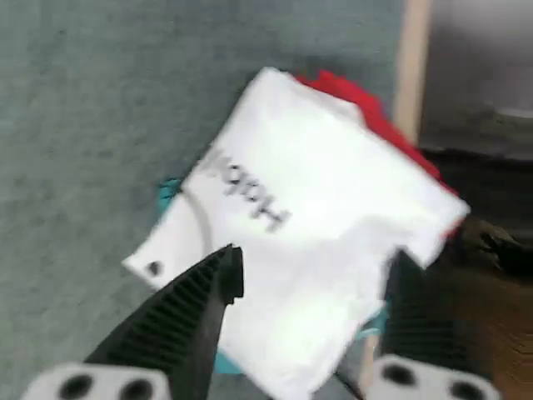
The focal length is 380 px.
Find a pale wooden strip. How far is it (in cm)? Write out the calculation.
Position in the image: (414, 67)
Edge pixels: (397, 69), (425, 72)
Size in the image = √((425 - 397)² + (72 - 69)²) = 28 px
Actual size ≈ 2.1 cm
Depth = focal length × actual size / size in the image = 380 × 2.1 / 28 = 28.5 cm
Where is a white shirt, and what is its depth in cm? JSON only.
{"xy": [316, 226], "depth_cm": 24.2}
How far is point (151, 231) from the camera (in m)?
0.304
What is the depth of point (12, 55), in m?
0.319
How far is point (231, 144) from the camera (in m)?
0.254
